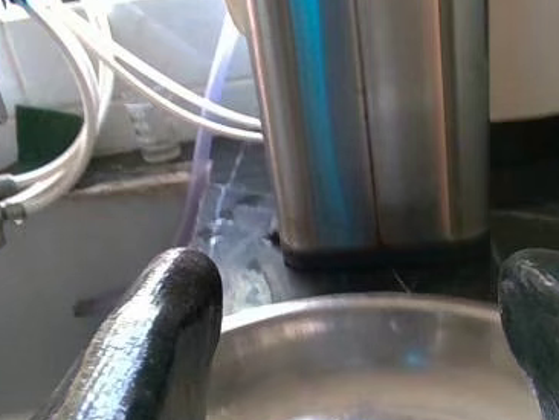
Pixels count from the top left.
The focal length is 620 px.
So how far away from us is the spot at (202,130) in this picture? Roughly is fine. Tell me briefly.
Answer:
Somewhere near 467 mm.
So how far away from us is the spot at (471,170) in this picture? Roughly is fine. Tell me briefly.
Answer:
Somewhere near 284 mm.
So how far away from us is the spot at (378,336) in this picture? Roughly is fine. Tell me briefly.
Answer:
Somewhere near 211 mm.
